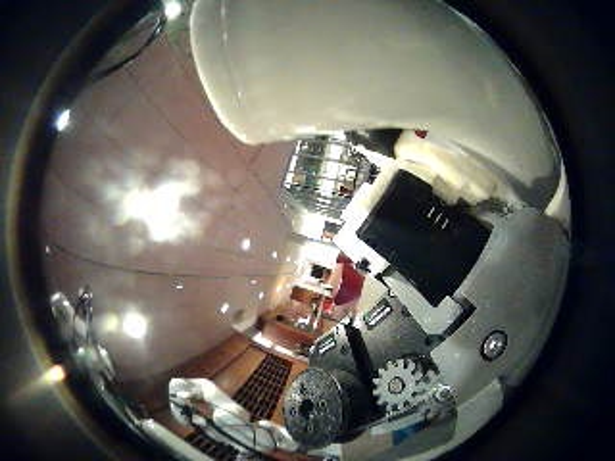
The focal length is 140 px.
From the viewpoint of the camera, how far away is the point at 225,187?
2.456 meters

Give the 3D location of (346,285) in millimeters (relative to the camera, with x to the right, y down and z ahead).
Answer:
(448, 646, 1516)

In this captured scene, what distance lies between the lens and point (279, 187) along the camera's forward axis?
13.680ft

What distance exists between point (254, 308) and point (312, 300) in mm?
2280

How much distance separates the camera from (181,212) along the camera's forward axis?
5.772 feet

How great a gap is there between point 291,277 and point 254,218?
399.3cm

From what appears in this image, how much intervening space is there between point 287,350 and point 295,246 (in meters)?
4.175

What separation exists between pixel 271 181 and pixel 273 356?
5.304m

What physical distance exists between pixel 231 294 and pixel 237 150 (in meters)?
3.431

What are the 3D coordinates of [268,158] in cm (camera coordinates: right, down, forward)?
(-93.8, -168.6, 332.9)

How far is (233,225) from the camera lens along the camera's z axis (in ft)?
9.630

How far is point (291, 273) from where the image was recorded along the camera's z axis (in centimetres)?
653.8

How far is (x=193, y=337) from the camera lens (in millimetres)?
2228

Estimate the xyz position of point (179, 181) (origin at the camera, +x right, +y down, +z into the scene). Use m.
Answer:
(-1.789, -0.643, 1.592)

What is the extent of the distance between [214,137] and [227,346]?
510.6 cm

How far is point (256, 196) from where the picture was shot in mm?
3370

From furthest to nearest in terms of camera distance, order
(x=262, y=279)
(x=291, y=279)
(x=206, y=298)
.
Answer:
(x=291, y=279) > (x=262, y=279) > (x=206, y=298)

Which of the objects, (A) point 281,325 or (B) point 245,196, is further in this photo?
(A) point 281,325

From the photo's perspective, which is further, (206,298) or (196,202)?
(206,298)

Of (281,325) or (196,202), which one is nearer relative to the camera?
(196,202)

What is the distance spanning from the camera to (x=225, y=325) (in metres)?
3.309

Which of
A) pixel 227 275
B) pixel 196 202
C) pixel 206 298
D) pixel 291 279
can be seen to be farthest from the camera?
pixel 291 279

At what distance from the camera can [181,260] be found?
1912mm
